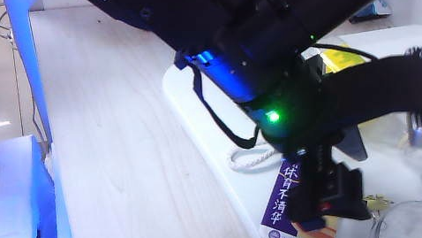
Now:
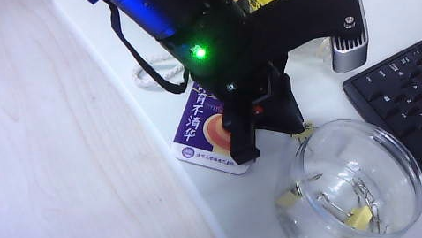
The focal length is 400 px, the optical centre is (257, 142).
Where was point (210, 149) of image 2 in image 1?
[295, 233]
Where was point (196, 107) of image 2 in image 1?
[282, 191]
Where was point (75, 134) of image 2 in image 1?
[169, 207]
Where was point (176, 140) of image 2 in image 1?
[263, 222]
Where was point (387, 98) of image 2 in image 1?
out of view
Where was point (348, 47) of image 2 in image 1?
moved
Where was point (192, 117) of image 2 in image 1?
[279, 201]
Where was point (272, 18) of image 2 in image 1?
moved
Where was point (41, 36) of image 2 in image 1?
[146, 117]
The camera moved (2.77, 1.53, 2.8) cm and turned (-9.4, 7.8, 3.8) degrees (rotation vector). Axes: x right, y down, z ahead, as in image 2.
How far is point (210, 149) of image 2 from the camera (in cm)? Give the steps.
In image 1: (295, 233)
Lens distortion: small
With the camera's turn undone = (295, 233) rotated by (9.4, -7.8, -3.8) degrees = (244, 165)
Parallax in x = 244 − 210 = 34 px
Pixels from centre = 244 − 257 = -13 px
Depth = (focal length × move right − pixels from centre × move ahead) / parallax = (400 × 2.77 − (-13) × 2.8) / 34 = (1108 − (-36.4)) / 34 = 1144.4 / 34 = 33.7 cm
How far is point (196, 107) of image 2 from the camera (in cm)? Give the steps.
In image 1: (282, 191)
Lens distortion: small
With the camera's turn undone = (282, 191) rotated by (9.4, -7.8, -3.8) degrees = (228, 125)
Parallax in x = 228 − 196 = 32 px
Pixels from centre = 228 − 257 = -29 px
Depth = (focal length × move right − pixels from centre × move ahead) / parallax = (400 × 2.77 − (-29) × 2.8) / 32 = (1108 − (-81.2)) / 32 = 1189.2 / 32 = 37.2 cm
